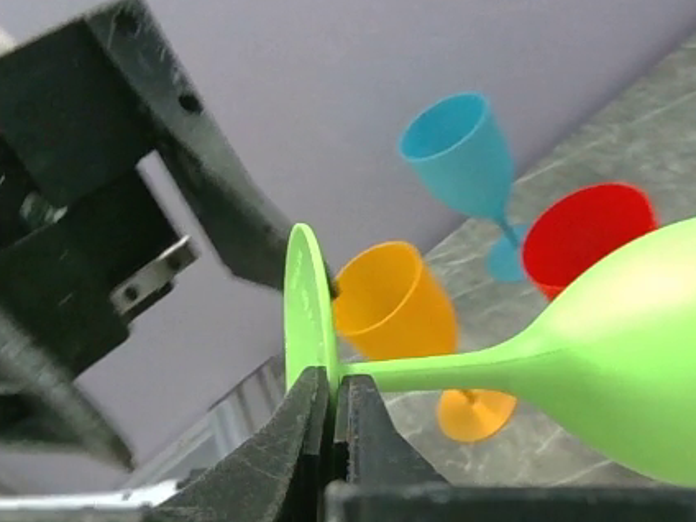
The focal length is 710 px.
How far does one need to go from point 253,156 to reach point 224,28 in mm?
119

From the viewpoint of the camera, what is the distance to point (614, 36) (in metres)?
0.771

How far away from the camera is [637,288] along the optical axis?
0.170 meters

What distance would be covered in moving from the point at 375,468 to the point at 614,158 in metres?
0.684

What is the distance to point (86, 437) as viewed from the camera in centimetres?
18.0

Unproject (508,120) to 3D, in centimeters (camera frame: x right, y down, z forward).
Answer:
(17.2, -15.0, 77.0)

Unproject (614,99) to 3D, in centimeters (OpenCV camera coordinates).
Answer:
(28.8, -17.4, 76.9)

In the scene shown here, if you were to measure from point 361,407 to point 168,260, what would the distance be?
0.576 ft

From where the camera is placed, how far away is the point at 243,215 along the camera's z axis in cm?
22.8

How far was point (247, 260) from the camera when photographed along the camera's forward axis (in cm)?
24.8

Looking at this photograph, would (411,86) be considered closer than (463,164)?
No

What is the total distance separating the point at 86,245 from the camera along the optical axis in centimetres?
24.9

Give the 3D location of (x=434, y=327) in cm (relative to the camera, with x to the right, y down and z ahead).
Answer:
(6.2, 4.8, 50.6)

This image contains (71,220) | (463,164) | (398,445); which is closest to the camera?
(398,445)

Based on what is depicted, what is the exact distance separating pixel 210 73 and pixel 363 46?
146mm

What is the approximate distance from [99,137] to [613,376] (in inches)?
7.03

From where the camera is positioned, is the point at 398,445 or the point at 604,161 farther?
the point at 604,161

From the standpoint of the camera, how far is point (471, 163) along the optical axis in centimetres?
58.3

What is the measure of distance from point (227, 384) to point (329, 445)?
721 millimetres

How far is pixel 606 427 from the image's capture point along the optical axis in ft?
0.552

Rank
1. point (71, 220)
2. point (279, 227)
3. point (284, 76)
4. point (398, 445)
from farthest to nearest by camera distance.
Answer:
point (284, 76), point (71, 220), point (279, 227), point (398, 445)

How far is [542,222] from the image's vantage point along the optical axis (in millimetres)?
458
